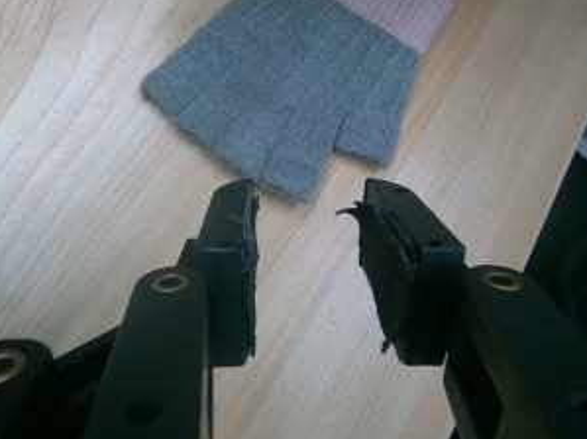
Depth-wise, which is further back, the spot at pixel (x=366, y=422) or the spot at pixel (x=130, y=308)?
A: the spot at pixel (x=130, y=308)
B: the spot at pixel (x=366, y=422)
B

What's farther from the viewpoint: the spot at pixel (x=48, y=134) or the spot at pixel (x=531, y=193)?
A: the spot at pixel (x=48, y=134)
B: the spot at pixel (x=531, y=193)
B

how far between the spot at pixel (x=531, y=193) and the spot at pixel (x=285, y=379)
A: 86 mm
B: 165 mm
B

